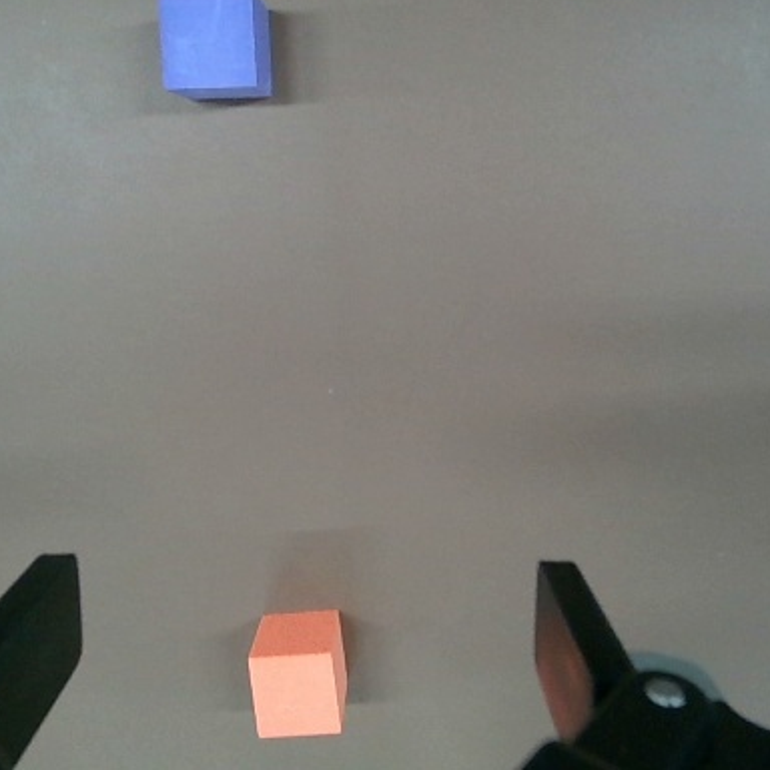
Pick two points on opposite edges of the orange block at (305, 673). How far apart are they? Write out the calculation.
Real size ≈ 6.8 cm
Edges: (249, 678), (345, 671)
Apparent size = √((345 - 249)² + (678 - 671)²) = 96 px
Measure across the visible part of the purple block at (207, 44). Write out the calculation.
Real size ≈ 7.3 cm
Edges: (159, 47), (271, 42)
Apparent size = √((271 - 159)² + (47 - 42)²) = 112 px
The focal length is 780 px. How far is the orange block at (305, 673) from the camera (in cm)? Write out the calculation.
Depth = focal length · real size / apparent size = 780 · 6.8 / 96 = 55.2 cm
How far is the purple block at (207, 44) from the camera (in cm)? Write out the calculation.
Depth = focal length · real size / apparent size = 780 · 7.3 / 112 = 50.8 cm
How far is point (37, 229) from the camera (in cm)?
56.5
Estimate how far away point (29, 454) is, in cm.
58.9
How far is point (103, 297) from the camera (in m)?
0.570
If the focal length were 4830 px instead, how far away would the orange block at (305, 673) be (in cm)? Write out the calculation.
Depth = focal length · real size / apparent size = 4830 · 6.8 / 96 = 342.1 cm
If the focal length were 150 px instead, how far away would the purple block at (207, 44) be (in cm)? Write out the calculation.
Depth = focal length · real size / apparent size = 150 · 7.3 / 112 = 9.8 cm
